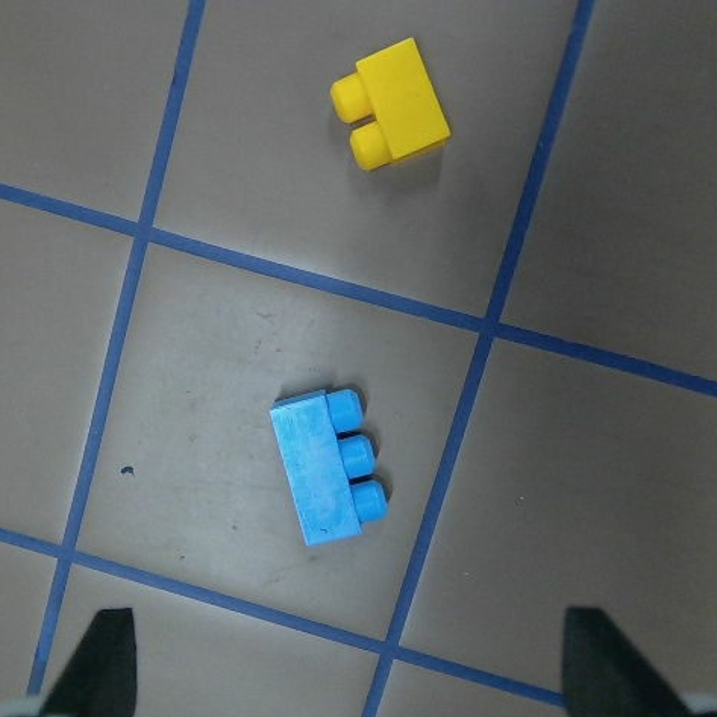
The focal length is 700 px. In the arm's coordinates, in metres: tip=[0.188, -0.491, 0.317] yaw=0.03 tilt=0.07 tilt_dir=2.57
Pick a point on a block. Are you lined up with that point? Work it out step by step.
Block: pixel (323, 455)
Spot straight below the gripper: (350, 421)
Error right in the picture ≈ -0.018 m
Error up in the picture ≈ -0.021 m
Picture right, in the arm's axes = (cos(yaw), sin(yaw)) = (cos(0.03), sin(0.03)) = (1.000, 0.030)
Picture up, in the arm's axes = (-sin(yaw), cos(yaw)) = (-0.030, 1.000)
Move = error right × picture right + error up × picture up = -0.018 × (1.000, 0.030) + (-0.021) × (-0.030, 1.000) = (-0.017, -0.022) m
Goal = tip + move = (0.188, -0.491) + (-0.017, -0.022) = (0.171, -0.513) m
Length of the move = √((-0.017)² + (-0.022)²) = 0.028 m
Lined up (within 0.02 m)? 0.028 ≥ 0.02, so no
